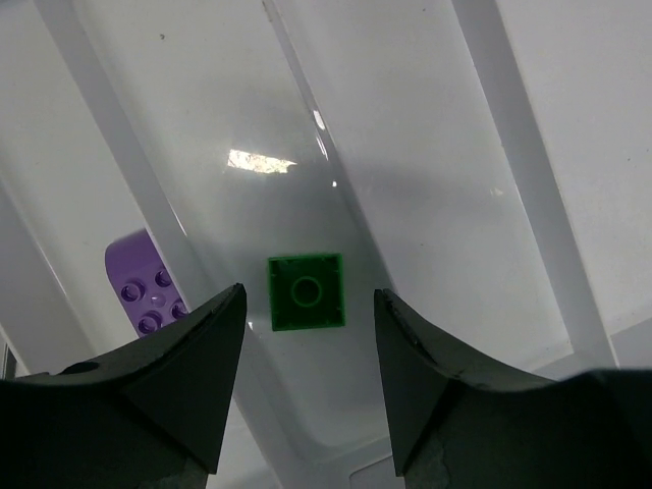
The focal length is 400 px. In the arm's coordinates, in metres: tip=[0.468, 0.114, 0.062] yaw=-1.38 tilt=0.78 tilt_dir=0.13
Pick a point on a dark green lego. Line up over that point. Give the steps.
Dark green lego: pixel (307, 285)
Spot straight below the gripper: (308, 281)
Offset right in the picture ≈ 0.000 m
Offset up in the picture ≈ -0.002 m
Picture right, in the arm's axes = (cos(yaw), sin(yaw)) = (cos(-1.38), sin(-1.38)) = (0.190, -0.982)
Picture up, in the arm's axes = (-sin(yaw), cos(yaw)) = (0.982, 0.190)
Move = offset right × picture right + offset up × picture up = 0.000 × (0.190, -0.982) + (-0.002) × (0.982, 0.190) = (-0.002, 0.000) m
Target = tip + move = (0.468, 0.114) + (-0.002, 0.000) = (0.466, 0.114) m
Distance to move = √((-0.002)² + 0.000²) = 0.002 m
Lined up before moving (within 0.02 m)? 0.002 < 0.02, so yes
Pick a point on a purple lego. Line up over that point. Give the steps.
Purple lego: pixel (139, 277)
Spot straight below the gripper: (308, 281)
Offset right in the picture ≈ -0.074 m
Offset up in the picture ≈ 0.001 m
Picture right, in the arm's axes = (cos(yaw), sin(yaw)) = (cos(-1.38), sin(-1.38)) = (0.190, -0.982)
Picture up, in the arm's axes = (-sin(yaw), cos(yaw)) = (0.982, 0.190)
Move = offset right × picture right + offset up × picture up = -0.074 × (0.190, -0.982) + 0.001 × (0.982, 0.190) = (-0.013, 0.073) m
Target = tip + move = (0.468, 0.114) + (-0.013, 0.073) = (0.455, 0.187) m
Distance to move = √((-0.013)² + 0.073²) = 0.074 m
Lined up before moving (within 0.02 m)? 0.074 ≥ 0.02, so no
